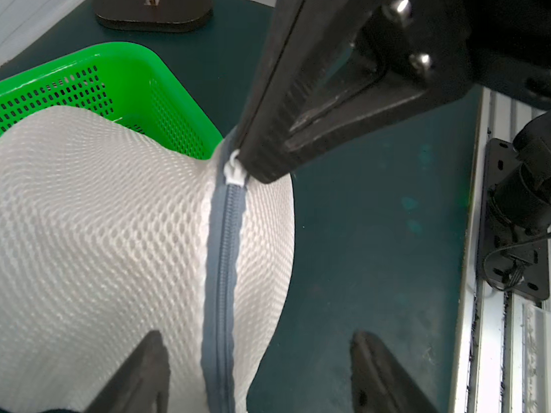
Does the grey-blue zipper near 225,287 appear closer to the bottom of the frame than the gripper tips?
no
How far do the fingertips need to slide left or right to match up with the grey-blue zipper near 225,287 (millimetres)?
left 10 mm
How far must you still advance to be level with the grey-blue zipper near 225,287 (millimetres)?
~11 mm
